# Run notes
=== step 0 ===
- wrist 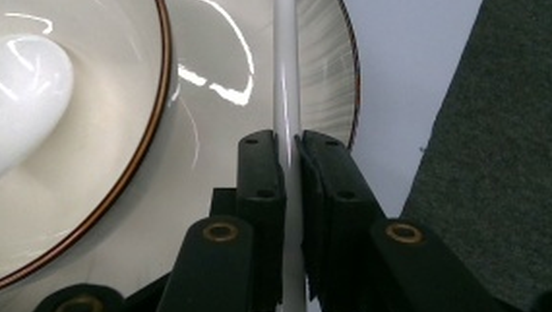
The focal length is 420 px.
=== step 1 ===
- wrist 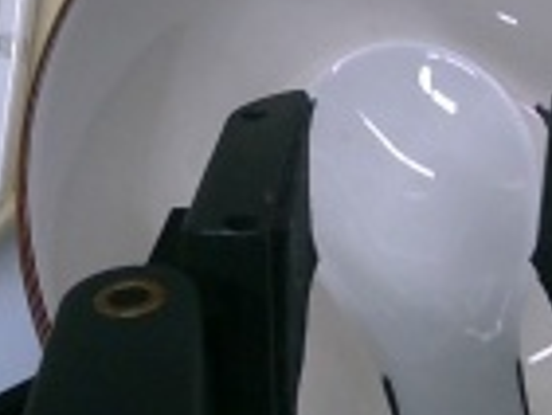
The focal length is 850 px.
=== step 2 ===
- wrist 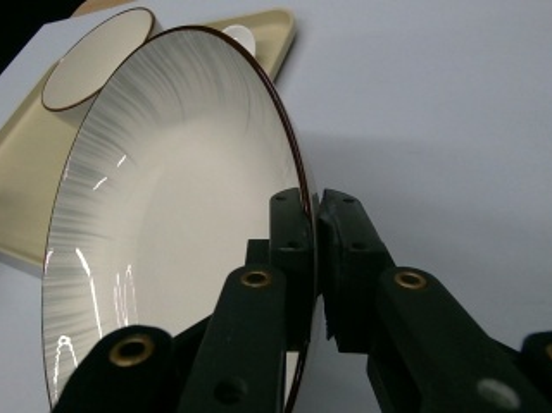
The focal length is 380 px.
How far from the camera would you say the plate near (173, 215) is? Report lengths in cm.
19.6 centimeters
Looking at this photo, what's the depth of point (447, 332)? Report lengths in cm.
5.6 centimeters
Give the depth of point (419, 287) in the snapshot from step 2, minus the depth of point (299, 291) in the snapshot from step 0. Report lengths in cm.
-2.6 centimeters
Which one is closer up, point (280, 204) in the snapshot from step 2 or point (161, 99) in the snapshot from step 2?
Point (280, 204) in the snapshot from step 2
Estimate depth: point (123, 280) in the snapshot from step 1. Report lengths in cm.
7.7 centimeters
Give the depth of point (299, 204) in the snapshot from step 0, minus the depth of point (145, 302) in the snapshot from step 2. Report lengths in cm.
-9.7 centimeters
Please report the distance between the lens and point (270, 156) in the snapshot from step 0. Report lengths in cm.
9.9 centimeters
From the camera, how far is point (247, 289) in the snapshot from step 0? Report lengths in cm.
6.0 centimeters
